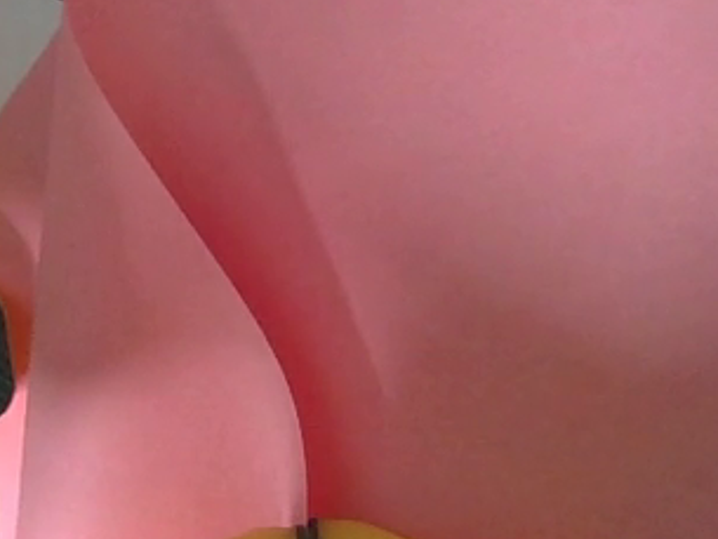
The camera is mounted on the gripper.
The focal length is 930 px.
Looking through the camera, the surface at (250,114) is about 9.9 cm away.
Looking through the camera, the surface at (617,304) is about 8.6 cm away.
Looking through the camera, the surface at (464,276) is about 9.1 cm away.
